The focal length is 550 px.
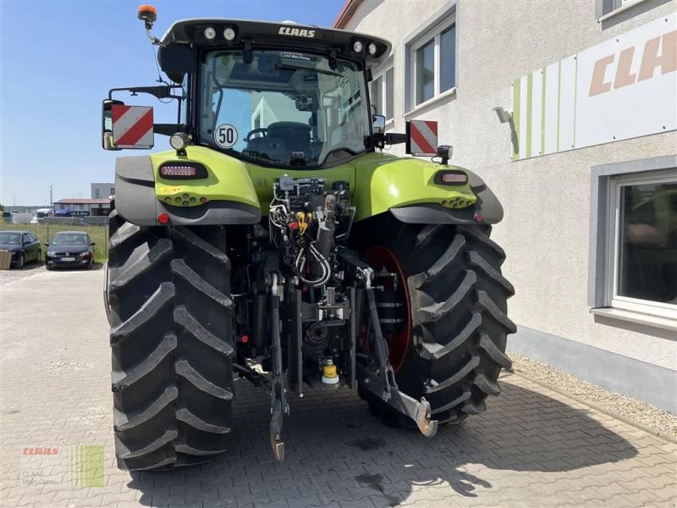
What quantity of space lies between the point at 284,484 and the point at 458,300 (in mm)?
1502

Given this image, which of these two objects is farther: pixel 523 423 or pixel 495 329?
pixel 523 423

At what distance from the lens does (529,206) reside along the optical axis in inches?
241

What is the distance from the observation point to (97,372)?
5.89 metres

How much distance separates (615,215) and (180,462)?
428cm

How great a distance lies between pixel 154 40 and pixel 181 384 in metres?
2.29

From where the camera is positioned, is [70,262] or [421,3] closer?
[421,3]

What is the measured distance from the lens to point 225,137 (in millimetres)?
3736

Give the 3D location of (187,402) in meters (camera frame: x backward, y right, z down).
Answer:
(-2.91, -0.80, 0.79)

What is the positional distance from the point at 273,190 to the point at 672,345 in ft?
11.1

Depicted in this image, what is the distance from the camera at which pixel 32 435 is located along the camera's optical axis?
13.3ft

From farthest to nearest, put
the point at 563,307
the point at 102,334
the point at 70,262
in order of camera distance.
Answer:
the point at 70,262
the point at 102,334
the point at 563,307

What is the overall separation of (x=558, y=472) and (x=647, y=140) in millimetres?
2851

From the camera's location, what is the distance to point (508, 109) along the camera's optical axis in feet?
21.4

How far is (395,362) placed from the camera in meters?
3.87

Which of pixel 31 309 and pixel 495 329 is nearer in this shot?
pixel 495 329

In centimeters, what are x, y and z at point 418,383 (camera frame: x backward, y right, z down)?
(-355, 52, 83)

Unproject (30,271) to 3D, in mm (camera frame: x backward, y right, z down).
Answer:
(-17812, -10012, 563)

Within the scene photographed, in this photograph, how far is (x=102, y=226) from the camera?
86.5 feet

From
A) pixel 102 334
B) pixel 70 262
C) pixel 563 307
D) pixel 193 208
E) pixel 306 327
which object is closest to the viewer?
pixel 193 208

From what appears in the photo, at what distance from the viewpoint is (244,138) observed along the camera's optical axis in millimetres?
3750

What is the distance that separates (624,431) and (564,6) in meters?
4.03

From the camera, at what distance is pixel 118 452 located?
289cm
